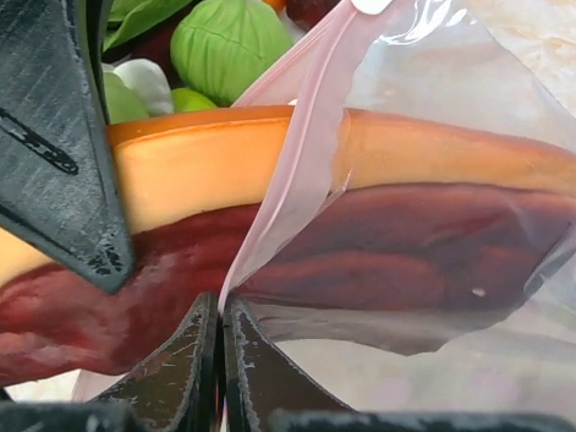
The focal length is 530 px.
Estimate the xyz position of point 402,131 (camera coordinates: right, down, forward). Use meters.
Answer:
(0.035, -0.026, 0.168)

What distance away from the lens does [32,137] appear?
133 millimetres

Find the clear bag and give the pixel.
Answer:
[513,349]

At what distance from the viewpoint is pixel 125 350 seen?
0.17 m

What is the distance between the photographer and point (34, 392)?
38.1 centimetres

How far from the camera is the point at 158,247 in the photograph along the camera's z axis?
0.515ft

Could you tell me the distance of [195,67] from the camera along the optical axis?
1.326 feet

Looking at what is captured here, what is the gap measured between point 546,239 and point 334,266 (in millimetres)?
74

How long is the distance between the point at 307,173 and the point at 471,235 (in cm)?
6.1

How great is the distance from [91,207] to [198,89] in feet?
0.97

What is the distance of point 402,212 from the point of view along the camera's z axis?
171 millimetres

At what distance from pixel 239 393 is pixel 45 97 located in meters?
0.10

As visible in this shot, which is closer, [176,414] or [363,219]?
[176,414]

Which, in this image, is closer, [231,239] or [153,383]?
[153,383]

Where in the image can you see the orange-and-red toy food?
(170, 196)

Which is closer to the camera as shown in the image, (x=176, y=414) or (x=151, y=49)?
(x=176, y=414)

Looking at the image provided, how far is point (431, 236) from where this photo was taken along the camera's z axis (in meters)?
0.18

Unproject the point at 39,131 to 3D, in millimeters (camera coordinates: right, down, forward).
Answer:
(-65, -22, 134)

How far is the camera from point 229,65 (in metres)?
0.40
